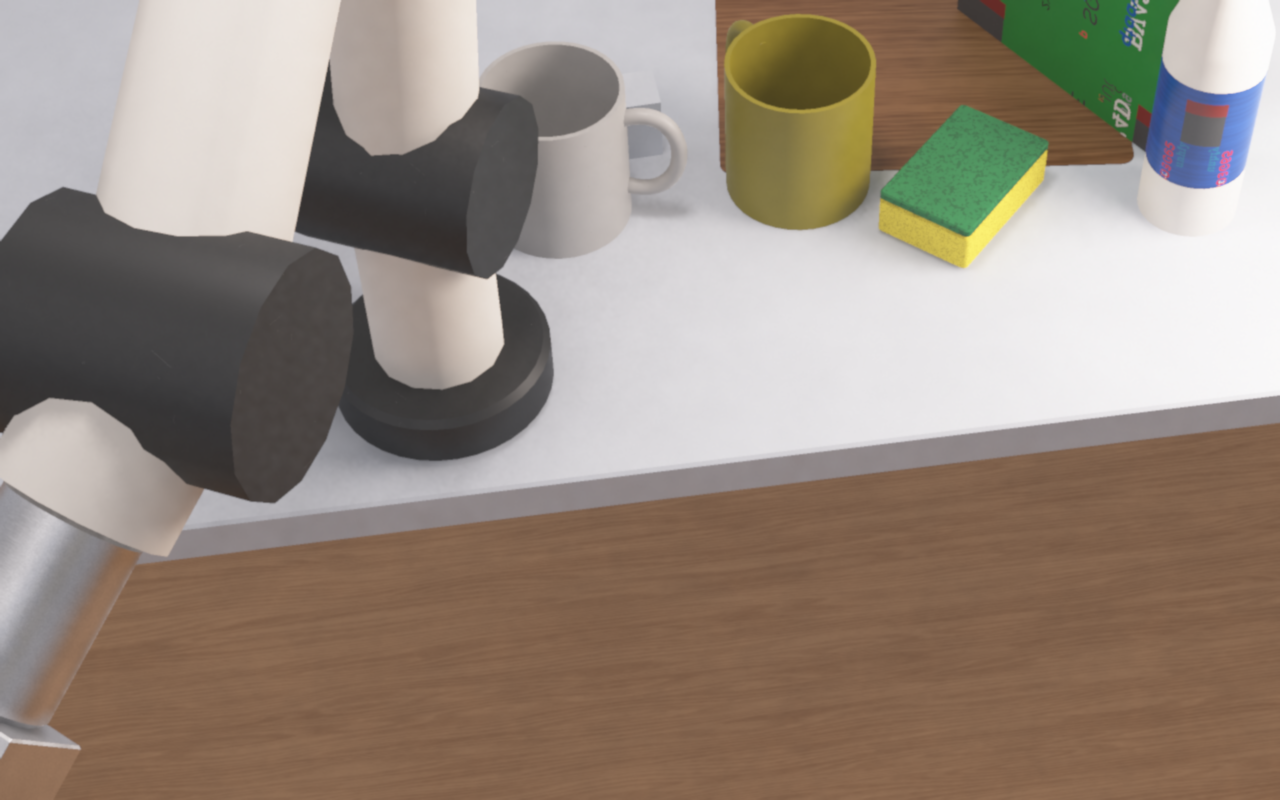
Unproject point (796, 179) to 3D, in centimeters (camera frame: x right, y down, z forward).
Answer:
(9.4, -13.3, 134.0)

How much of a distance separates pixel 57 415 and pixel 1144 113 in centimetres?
80.8

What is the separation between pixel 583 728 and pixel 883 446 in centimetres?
87.8

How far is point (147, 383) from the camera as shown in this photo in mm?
785

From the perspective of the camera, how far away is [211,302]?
2.567 ft

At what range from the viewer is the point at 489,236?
1.158 m

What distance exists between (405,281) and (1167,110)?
1.509 ft

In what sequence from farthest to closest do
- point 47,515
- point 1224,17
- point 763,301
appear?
point 763,301 → point 1224,17 → point 47,515

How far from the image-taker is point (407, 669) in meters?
2.124

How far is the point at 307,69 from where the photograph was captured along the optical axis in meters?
0.845

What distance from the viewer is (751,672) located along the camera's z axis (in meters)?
2.106

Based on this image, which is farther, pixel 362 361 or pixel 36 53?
pixel 36 53

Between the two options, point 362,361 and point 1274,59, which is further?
point 1274,59

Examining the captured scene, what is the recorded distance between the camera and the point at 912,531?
2.209m

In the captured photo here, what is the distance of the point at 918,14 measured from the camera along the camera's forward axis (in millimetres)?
1504

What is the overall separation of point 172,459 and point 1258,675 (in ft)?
4.930

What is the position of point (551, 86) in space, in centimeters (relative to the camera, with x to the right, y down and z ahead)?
(-5.5, -19.4, 137.3)
